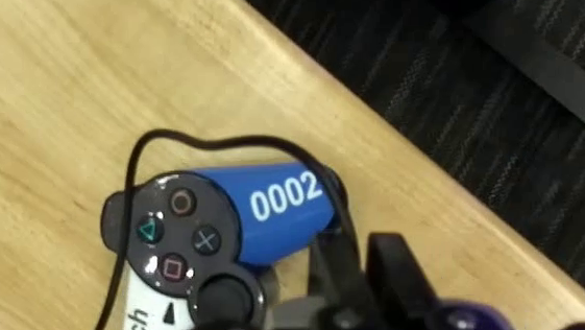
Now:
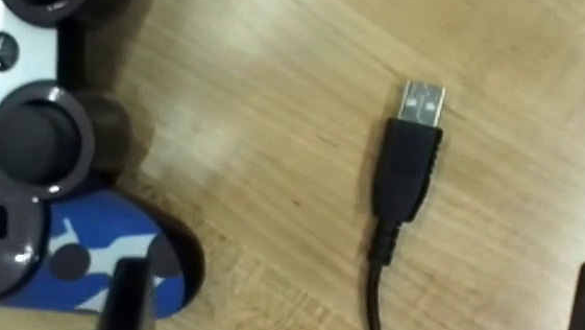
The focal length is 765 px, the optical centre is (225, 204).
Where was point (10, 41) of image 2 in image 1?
out of view
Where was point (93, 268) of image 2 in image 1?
out of view
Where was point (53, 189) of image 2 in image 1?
out of view
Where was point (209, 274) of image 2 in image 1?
out of view
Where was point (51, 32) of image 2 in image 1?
out of view
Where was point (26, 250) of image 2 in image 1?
out of view
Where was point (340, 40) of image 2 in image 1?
out of view
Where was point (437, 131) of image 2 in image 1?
out of view
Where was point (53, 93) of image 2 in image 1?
out of view
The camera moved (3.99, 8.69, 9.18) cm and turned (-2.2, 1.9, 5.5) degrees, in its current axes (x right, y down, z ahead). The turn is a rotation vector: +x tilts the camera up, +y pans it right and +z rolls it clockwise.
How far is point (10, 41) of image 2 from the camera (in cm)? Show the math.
Same point in image 1: out of view, so can't triangulate
Estimated depth ≈ 20.3 cm
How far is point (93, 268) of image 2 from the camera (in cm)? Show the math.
Same point in image 1: out of view, so can't triangulate
Estimated depth ≈ 21.2 cm
